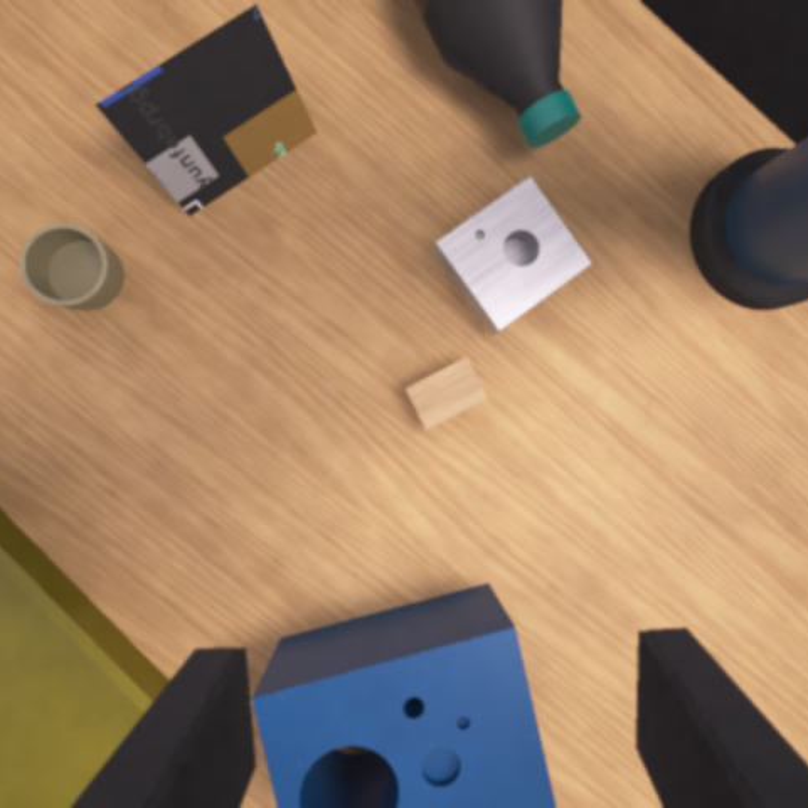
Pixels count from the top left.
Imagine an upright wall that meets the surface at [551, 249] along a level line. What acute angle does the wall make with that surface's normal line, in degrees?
0°
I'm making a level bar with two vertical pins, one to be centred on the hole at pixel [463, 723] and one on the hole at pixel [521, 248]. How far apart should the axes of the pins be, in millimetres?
226 millimetres
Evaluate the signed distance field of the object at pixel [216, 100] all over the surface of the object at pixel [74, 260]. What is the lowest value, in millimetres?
41 millimetres
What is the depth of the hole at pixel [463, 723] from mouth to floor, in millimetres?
4 millimetres
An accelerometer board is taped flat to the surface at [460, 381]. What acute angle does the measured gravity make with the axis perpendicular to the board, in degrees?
0°
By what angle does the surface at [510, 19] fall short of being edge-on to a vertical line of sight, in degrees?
58°
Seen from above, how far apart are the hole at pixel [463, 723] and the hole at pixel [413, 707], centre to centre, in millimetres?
23 millimetres
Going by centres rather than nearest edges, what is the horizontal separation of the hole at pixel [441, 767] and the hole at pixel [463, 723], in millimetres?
21 millimetres
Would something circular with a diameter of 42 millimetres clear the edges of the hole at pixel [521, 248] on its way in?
no
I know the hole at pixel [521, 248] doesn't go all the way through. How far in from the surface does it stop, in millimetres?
18 millimetres
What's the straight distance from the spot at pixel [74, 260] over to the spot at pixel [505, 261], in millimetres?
224 millimetres
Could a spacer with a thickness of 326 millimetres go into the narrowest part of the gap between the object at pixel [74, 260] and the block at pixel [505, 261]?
no
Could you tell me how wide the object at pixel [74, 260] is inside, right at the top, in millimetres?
36 millimetres
